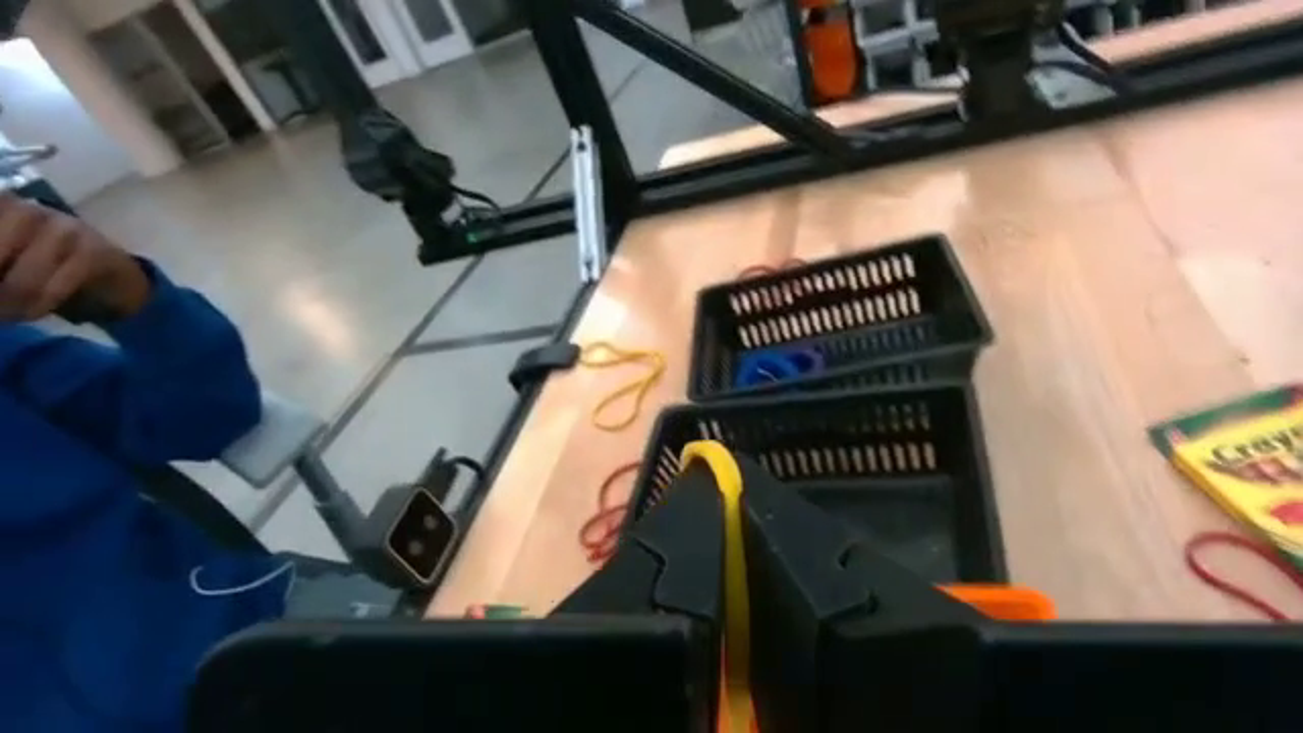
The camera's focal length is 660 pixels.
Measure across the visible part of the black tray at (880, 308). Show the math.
Real span ≈ 16.0 cm
Opposite edges: (694, 337), (979, 303)
Span in the image = √((979 − 694)² + (337 − 303)²) = 287 px
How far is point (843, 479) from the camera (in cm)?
34.4
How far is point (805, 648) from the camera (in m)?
0.063
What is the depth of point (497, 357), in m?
2.345
